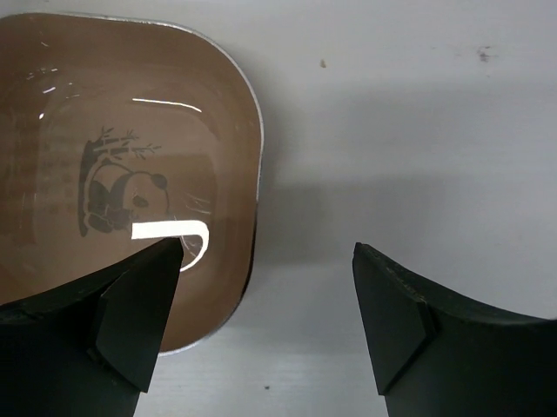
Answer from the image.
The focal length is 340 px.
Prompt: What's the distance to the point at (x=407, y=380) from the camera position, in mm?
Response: Roughly 84 mm.

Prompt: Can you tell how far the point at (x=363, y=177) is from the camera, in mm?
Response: The point at (x=363, y=177) sits about 180 mm away.

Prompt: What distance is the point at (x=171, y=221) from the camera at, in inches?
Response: The point at (x=171, y=221) sits about 7.1 in away.

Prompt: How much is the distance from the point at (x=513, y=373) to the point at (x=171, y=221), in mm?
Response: My estimate is 160 mm.

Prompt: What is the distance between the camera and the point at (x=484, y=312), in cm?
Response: 7.3 cm.

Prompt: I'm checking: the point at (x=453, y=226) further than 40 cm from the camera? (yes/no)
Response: no

